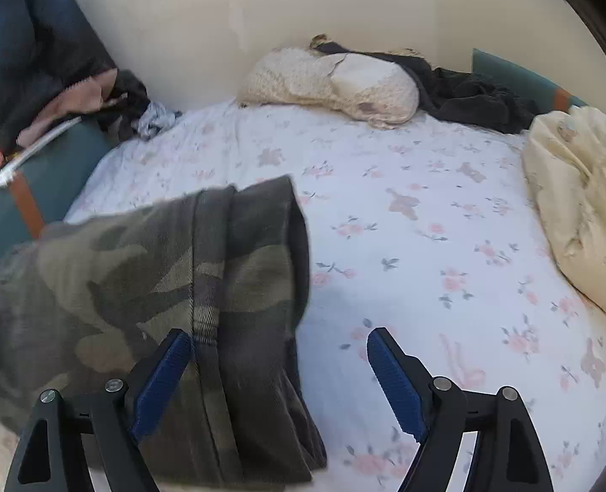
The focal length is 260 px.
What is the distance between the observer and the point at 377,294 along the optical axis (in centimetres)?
23.9

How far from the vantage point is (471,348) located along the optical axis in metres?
0.187

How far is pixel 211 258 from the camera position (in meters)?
0.118

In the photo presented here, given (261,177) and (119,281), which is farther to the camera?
(261,177)

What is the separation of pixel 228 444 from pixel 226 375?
0.034 meters

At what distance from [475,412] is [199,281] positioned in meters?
0.123

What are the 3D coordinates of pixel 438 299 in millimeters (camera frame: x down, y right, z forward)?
(50, 134, 227)

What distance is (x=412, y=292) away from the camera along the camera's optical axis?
0.236 m

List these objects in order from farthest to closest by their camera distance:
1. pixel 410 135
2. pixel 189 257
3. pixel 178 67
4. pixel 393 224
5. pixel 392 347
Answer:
pixel 178 67, pixel 410 135, pixel 393 224, pixel 189 257, pixel 392 347

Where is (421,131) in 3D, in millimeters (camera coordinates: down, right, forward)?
(-259, 272, 507)

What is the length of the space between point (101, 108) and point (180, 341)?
0.883m

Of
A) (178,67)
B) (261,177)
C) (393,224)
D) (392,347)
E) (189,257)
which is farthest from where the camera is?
(178,67)

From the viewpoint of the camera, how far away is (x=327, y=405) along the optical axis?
174 millimetres

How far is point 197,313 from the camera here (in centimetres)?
10.7

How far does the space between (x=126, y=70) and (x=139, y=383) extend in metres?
0.990

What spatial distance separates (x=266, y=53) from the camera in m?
0.886

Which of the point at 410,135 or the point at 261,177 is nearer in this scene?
the point at 261,177

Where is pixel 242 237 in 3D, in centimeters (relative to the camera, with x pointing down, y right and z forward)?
(-0.4, -3.0, 12.8)

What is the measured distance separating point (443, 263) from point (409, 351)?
0.365 ft

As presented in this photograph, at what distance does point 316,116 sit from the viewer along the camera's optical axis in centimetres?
60.3

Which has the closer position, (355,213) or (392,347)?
(392,347)

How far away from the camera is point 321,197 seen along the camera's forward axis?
35.2 centimetres

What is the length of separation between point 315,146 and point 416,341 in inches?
15.48
